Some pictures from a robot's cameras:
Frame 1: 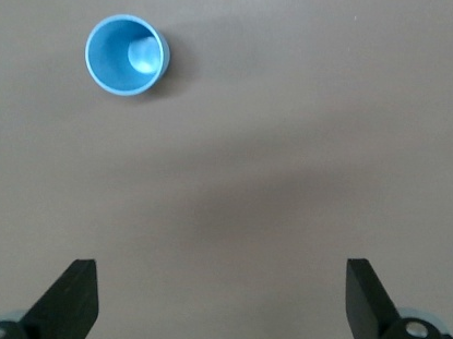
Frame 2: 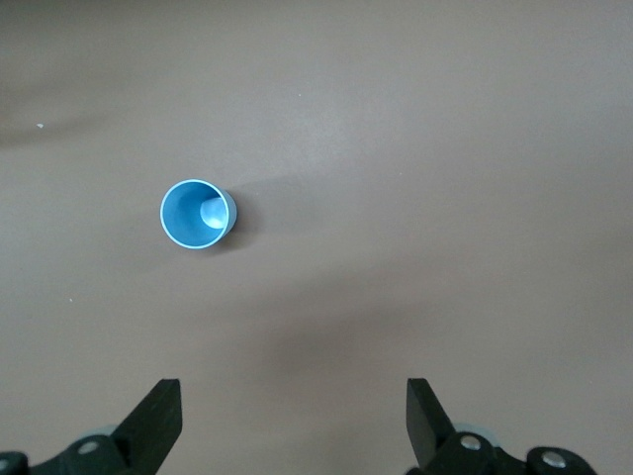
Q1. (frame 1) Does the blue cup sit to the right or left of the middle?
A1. Left.

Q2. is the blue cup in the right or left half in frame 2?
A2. Left.

